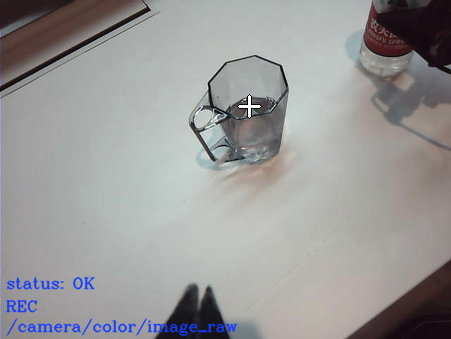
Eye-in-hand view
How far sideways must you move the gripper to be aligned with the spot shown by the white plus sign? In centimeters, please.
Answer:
2.8 cm to the right
